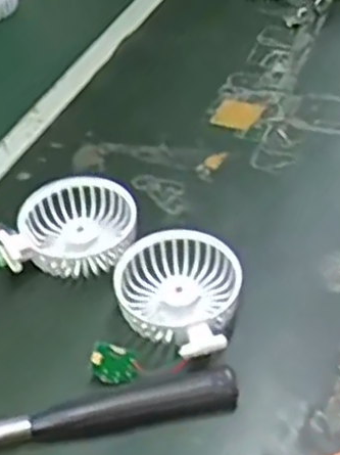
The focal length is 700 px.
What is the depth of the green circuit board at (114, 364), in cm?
47.7
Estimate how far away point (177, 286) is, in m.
0.501
